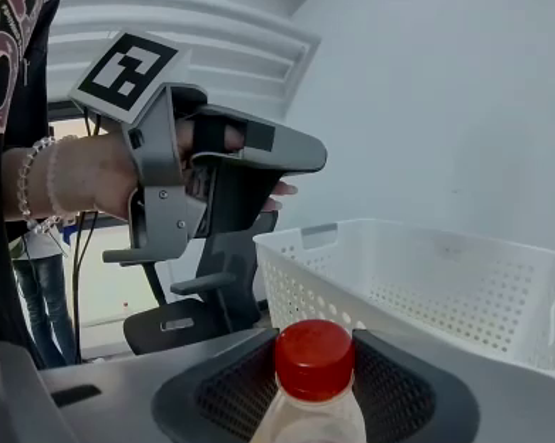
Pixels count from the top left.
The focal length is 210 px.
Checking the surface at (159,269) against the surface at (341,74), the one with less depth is the surface at (341,74).
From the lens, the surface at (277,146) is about 15 cm away.
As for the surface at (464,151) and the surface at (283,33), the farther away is the surface at (283,33).
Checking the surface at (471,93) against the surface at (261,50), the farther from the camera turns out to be the surface at (261,50).
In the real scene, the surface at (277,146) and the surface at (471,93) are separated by 82 cm, point to point.
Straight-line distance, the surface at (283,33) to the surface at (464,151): 116 cm.
